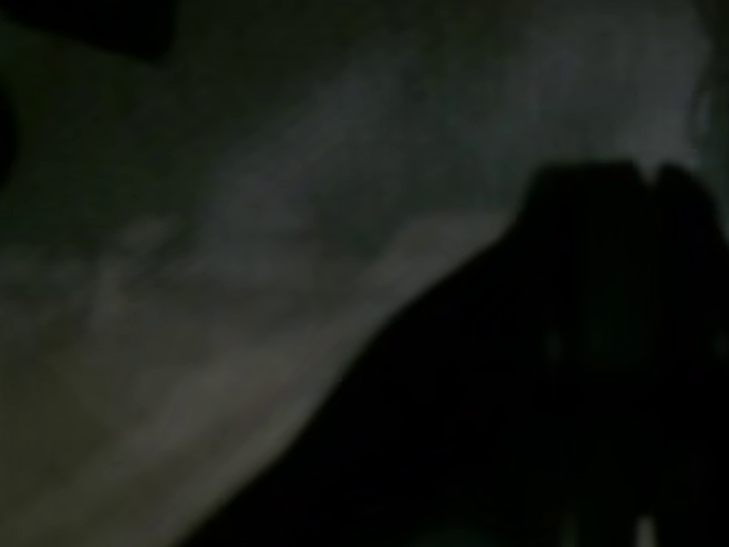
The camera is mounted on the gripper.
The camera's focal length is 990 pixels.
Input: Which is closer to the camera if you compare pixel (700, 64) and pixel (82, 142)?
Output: Pixel (700, 64)
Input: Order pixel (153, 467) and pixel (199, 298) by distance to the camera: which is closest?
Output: Pixel (199, 298)
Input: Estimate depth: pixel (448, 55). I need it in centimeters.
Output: 66.1 cm
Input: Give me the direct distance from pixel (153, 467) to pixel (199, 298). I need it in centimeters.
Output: 22.6 cm
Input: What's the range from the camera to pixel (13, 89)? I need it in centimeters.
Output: 75.9 cm
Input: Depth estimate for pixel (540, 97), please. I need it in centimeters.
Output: 66.3 cm
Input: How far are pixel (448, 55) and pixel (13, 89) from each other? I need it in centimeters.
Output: 30.8 cm
